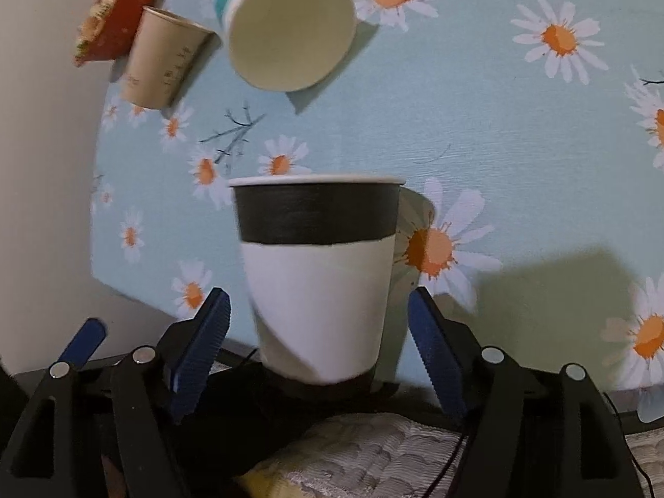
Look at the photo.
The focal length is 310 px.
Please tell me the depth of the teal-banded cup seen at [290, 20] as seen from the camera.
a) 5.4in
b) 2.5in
a)

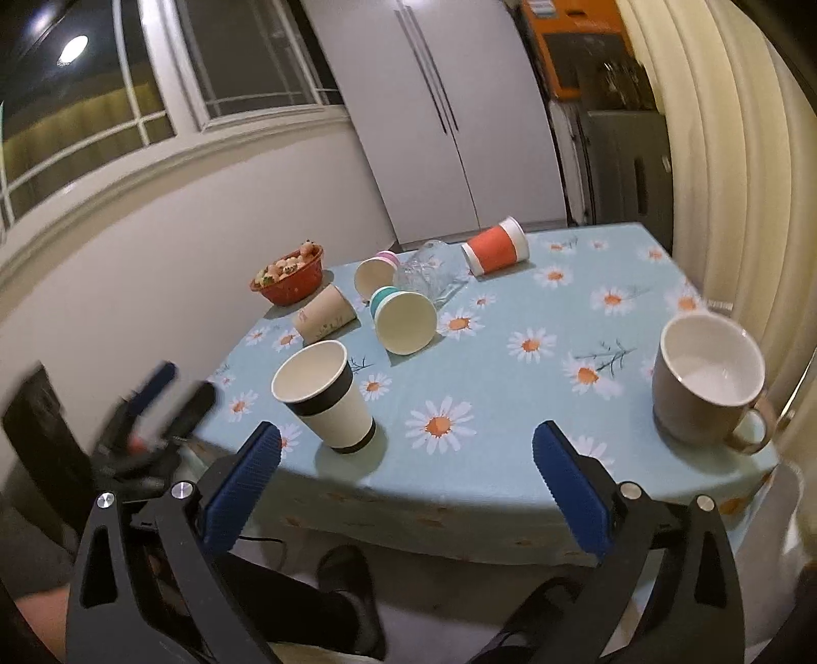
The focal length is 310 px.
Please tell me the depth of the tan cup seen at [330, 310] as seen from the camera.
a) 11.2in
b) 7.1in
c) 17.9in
c)

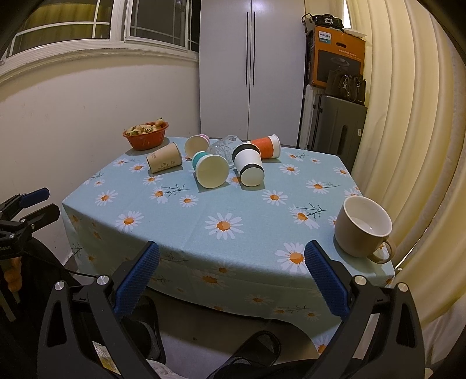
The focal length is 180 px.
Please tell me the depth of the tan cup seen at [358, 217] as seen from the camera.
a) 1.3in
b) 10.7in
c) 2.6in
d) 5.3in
b)

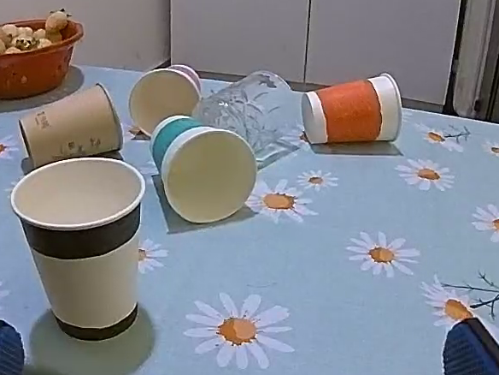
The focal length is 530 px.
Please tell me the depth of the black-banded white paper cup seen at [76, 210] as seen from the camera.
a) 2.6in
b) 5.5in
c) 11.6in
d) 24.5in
c)

